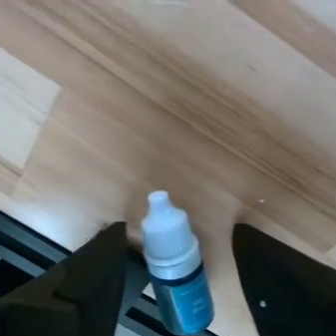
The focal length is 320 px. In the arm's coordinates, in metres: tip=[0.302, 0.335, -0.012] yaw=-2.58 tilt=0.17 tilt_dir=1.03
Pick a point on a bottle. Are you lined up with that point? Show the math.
Bottle: pixel (176, 274)
Going straight down, the gripper lands at: (183, 236)
Error right in the picture: about 0.000 m
Error up in the picture: about 0.000 m
Picture right, in the arm's axes = (cos(yaw), sin(yaw)) = (cos(-2.58), sin(-2.58)) = (-0.846, -0.533)
Picture up, in the arm's axes = (-sin(yaw), cos(yaw)) = (0.533, -0.846)
Move = error right * picture right + error up * picture up = 0.000 * (-0.846, -0.533) + 0.000 * (0.533, -0.846) = (0.000, 0.000) m
Target = tip + move = (0.302, 0.335) + (0.000, 0.000) = (0.302, 0.335) m
Length of the move = sqrt(0.000^2 + 0.000^2) = 0.000 m
Lined up (within 0.02 m)? 0.000 < 0.02, so yes
